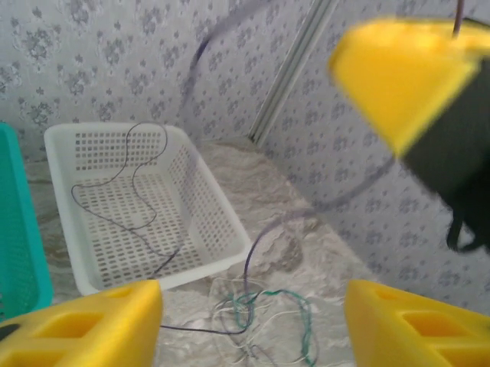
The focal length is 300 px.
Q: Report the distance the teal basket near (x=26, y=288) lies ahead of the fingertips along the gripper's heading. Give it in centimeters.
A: 20.4
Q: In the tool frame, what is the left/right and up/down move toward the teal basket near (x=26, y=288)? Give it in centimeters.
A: 27.9 to the left; 20.4 down
